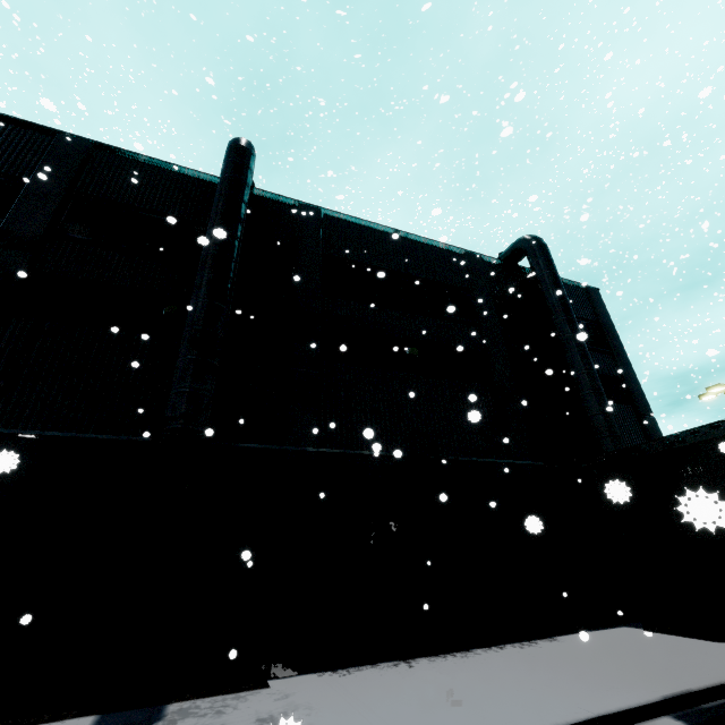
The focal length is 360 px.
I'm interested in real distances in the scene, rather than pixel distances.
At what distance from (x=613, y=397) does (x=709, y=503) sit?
61.6 ft

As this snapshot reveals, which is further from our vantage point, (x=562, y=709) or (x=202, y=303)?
(x=202, y=303)

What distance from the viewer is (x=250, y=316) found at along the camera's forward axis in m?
11.6

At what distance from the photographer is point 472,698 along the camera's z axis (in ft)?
20.1

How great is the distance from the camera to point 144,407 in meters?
9.28

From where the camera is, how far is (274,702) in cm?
632

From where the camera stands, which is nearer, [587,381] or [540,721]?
[540,721]

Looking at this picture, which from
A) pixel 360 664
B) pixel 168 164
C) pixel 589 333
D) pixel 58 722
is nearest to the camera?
pixel 58 722

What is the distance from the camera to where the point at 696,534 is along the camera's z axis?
555 centimetres

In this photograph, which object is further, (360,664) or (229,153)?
(229,153)

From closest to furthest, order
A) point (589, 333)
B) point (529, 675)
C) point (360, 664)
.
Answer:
1. point (529, 675)
2. point (360, 664)
3. point (589, 333)

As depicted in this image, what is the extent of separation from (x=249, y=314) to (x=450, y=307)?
23.5 feet

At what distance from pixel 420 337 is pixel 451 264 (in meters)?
4.89

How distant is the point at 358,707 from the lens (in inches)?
235

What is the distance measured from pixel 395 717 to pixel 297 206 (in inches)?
601

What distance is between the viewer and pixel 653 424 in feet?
54.0

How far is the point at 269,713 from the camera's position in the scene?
5.90 meters

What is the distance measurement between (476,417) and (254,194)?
524 inches

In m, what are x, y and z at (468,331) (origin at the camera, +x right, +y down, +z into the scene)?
(4.41, -1.30, 15.09)

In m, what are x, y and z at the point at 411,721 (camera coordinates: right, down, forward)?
(0.73, 5.34, 5.40)

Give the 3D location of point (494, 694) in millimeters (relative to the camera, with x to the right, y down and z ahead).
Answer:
(2267, 5711, 6227)

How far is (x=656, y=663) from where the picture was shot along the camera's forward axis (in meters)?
7.56

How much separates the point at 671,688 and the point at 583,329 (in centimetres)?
1565
